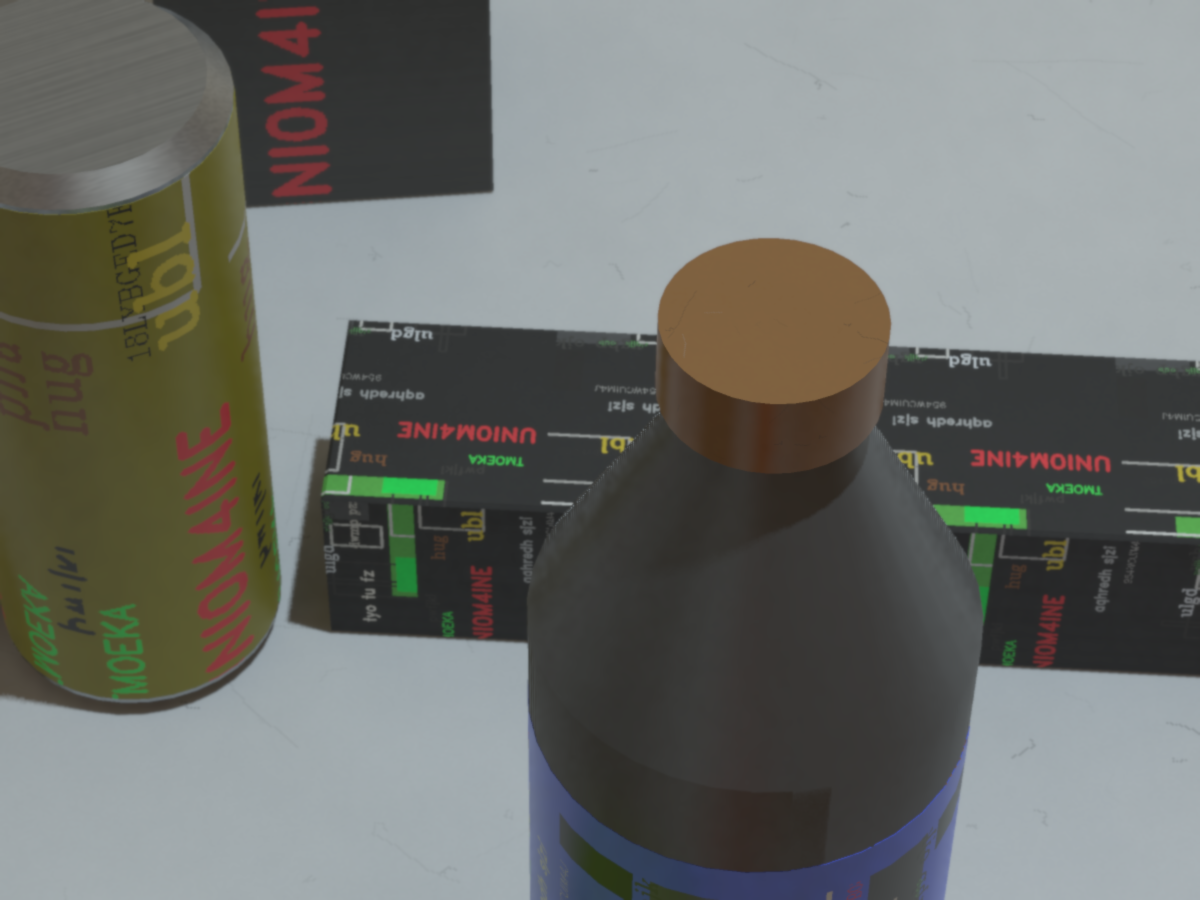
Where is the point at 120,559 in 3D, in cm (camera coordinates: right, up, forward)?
(-8.5, -1.9, 58.7)

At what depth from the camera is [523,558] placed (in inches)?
24.20

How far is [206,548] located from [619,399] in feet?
0.28

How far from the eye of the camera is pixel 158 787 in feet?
2.00

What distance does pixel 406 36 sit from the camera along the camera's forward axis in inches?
26.87

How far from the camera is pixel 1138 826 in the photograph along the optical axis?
1.986ft

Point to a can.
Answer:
[128,357]

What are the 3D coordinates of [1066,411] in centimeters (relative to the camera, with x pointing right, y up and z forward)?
(8.7, 0.7, 62.2)

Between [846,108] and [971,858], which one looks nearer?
[971,858]

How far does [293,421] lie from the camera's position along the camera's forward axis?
67.1 cm

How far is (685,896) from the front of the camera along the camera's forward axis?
467 millimetres

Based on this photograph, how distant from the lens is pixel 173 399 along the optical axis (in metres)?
0.56

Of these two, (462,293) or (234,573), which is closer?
(234,573)

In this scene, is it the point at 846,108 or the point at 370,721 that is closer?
the point at 370,721

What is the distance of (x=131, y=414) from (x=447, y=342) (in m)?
0.09

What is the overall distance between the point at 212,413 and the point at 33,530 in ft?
0.14

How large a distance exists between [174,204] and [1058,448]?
17.8 centimetres

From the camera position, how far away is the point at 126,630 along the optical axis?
23.69 inches
